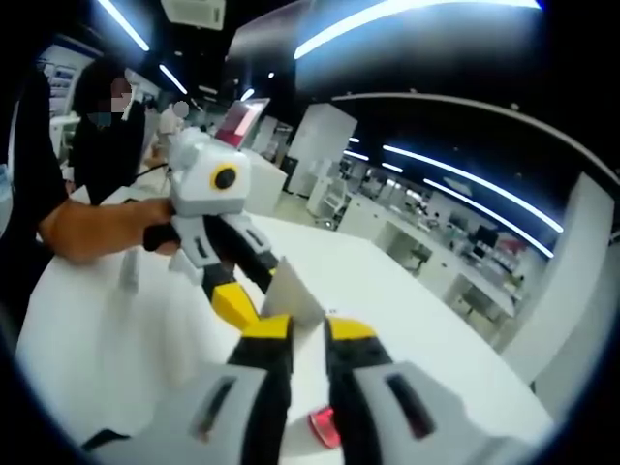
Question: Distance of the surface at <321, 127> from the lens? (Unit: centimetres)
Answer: I'd say 471.4 cm.

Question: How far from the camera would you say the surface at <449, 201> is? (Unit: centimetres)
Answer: It's about 494.3 cm away.

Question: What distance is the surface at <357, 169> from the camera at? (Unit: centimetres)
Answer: Somewhere near 563.5 cm.

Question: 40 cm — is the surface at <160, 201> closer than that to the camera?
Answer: Yes

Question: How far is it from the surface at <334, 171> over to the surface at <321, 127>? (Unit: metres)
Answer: That's roughly 1.464 m.

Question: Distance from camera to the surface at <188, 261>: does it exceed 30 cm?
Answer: No

